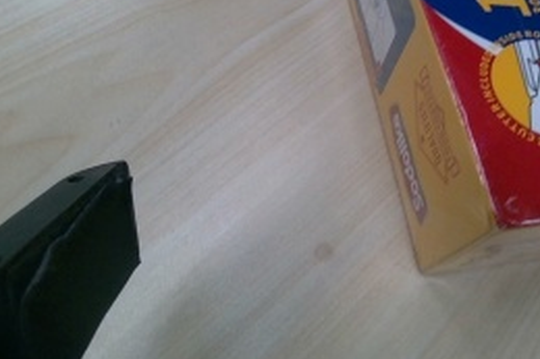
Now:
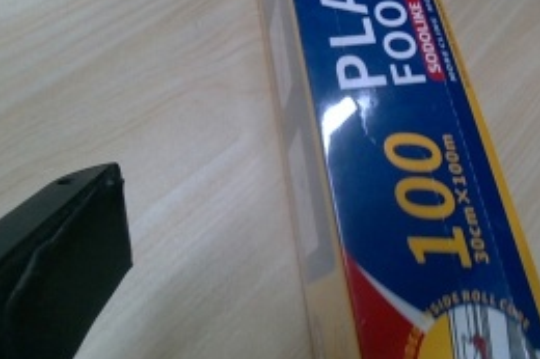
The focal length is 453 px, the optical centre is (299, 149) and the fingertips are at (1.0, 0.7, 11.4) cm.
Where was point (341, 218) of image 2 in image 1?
out of view
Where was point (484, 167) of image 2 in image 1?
out of view
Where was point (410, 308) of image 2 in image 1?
[481, 39]
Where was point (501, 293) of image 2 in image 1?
out of view
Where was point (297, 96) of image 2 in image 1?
out of view
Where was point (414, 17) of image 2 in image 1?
out of view
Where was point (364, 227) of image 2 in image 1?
out of view
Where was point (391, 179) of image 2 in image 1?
out of view
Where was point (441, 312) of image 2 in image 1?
[508, 43]
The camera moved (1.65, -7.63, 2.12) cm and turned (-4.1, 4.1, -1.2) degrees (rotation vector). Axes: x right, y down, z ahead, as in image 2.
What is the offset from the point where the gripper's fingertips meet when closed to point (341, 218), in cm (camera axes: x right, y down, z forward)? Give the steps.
Match in image 1: out of view, so can't triangulate
Estimated depth: about 11.2 cm
Right of the camera = (x - centre x) * depth / focal length = (341 - 299) * 11.2 / 453 = 1.0 cm
Down from the camera = (y - centre y) * depth / focal length = (218 - 149) * 11.2 / 453 = 1.7 cm
From the fingertips = (right, down, depth) - fingertips = (1.0, 1.7, 11.2) - (1.0, 0.7, 11.4) = (0.0, 1.0, -0.2) cm
Between the fingers? yes
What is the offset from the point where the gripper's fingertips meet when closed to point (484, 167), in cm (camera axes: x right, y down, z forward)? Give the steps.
Match in image 1: out of view, so can't triangulate
Estimated depth: about 12.3 cm
Right of the camera = (x - centre x) * depth / focal length = (484 - 299) * 12.3 / 453 = 5.0 cm
Down from the camera = (y - centre y) * depth / focal length = (167 - 149) * 12.3 / 453 = 0.5 cm
From the fingertips = (right, down, depth) - fingertips = (5.0, 0.5, 12.3) - (1.0, 0.7, 11.4) = (4.0, -0.2, 0.9) cm
Between the fingers? maybe
